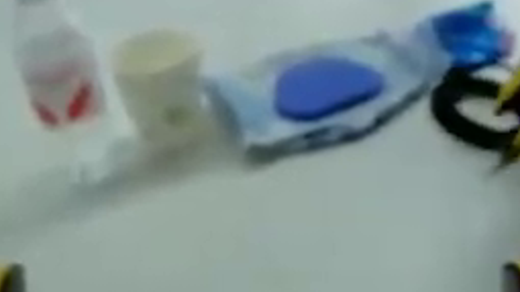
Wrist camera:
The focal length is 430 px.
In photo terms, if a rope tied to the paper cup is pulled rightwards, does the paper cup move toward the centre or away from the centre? Toward the centre.
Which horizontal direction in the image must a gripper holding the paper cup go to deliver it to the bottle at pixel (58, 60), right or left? Left.
